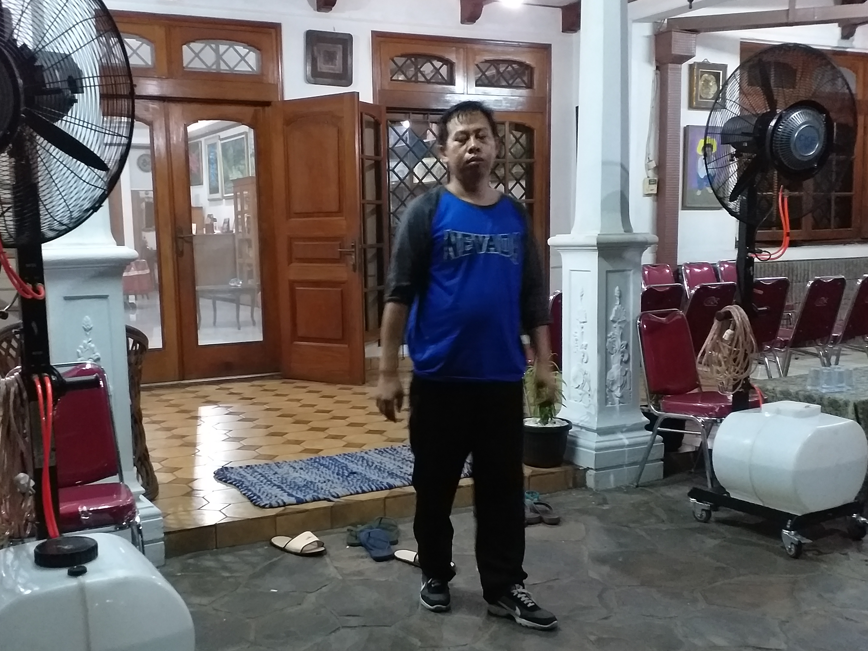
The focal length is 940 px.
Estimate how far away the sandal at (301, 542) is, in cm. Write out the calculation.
Edge pixels: (272, 545), (323, 542)
Physical span: about 21.3 cm
Apparent span = sqrt((323 - 272)^2 + (545 - 542)^2) = 51 px
Depth = focal length * physical span / apparent span = 940 * 21.3 / 51 = 392.6 cm
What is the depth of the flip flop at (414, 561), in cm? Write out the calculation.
Edge pixels: (393, 553), (457, 570)
Physical span: about 25.8 cm
Apparent span = sqrt((457 - 393)^2 + (570 - 553)^2) = 66 px
Depth = focal length * physical span / apparent span = 940 * 25.8 / 66 = 367.5 cm
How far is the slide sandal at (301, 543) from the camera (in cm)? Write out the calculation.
Edge pixels: (270, 541), (325, 550)
Physical span: about 23.2 cm
Apparent span = sqrt((325 - 270)^2 + (550 - 541)^2) = 56 px
Depth = focal length * physical span / apparent span = 940 * 23.2 / 56 = 389.4 cm
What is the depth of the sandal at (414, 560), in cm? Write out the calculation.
Edge pixels: (393, 553), (457, 570)
Physical span: about 25.7 cm
Apparent span = sqrt((457 - 393)^2 + (570 - 553)^2) = 66 px
Depth = focal length * physical span / apparent span = 940 * 25.7 / 66 = 366.0 cm
